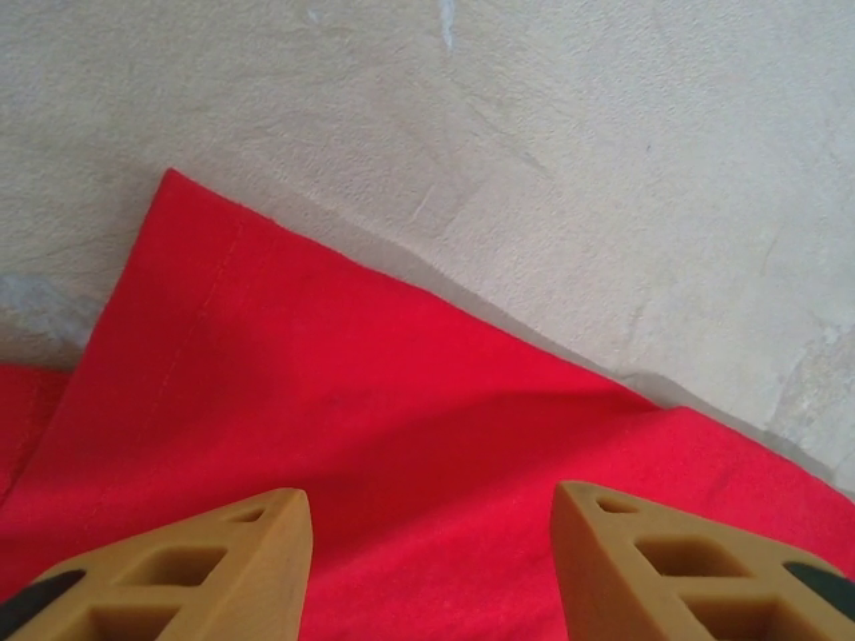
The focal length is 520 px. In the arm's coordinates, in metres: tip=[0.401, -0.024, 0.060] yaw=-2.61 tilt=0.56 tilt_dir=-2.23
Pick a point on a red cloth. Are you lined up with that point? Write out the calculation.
Red cloth: pixel (334, 401)
Spot straight below the gripper: (348, 426)
Offset right in the picture ≈ -0.003 m
Offset up in the picture ≈ 0.008 m
Picture right, in the arm's axes = (cos(yaw), sin(yaw)) = (cos(-2.61), sin(-2.61)) = (-0.862, -0.507)
Picture up, in the arm's axes = (-sin(yaw), cos(yaw)) = (0.507, -0.862)
Move = offset right · picture right + offset up · picture up = -0.003 · (-0.862, -0.507) + 0.008 · (0.507, -0.862) = (0.007, -0.005) m
Target = tip + move = (0.401, -0.024) + (0.007, -0.005) = (0.408, -0.029) m
Length of the move = √(0.007² + (-0.005)²) = 0.009 m
Lined up (within 0.02 m)? 0.009 < 0.02, so yes
